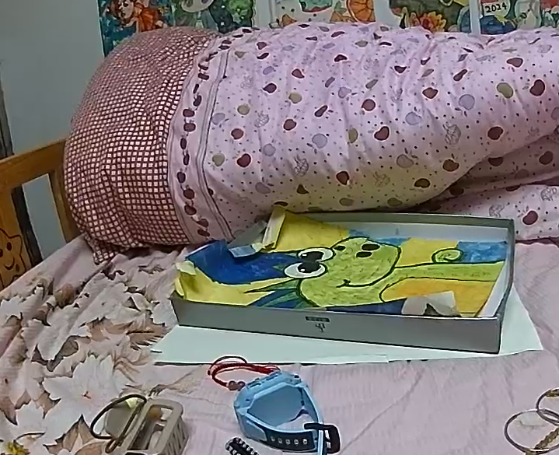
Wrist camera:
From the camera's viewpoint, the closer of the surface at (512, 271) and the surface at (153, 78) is the surface at (512, 271).
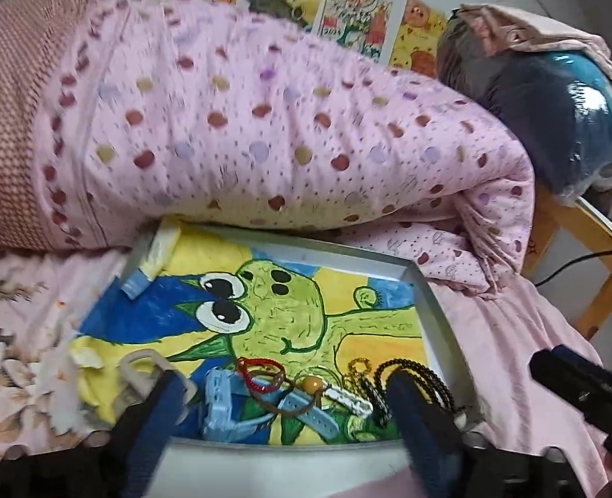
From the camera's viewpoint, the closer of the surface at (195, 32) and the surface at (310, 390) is the surface at (310, 390).
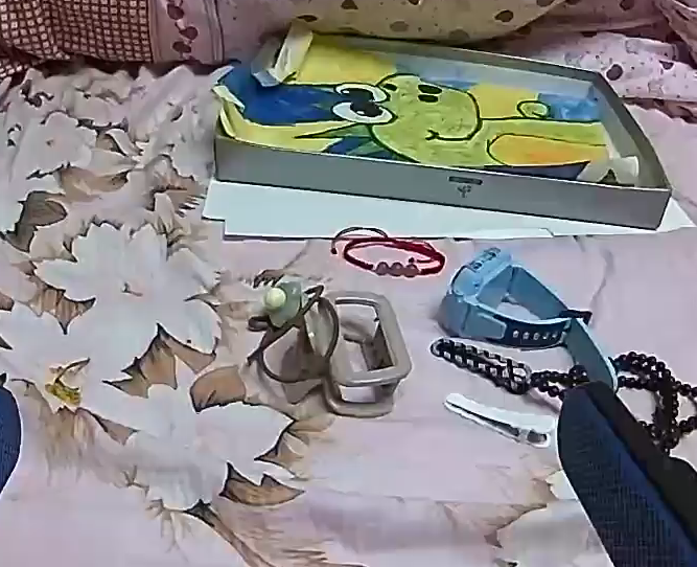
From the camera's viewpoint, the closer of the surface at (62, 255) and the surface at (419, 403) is the surface at (419, 403).
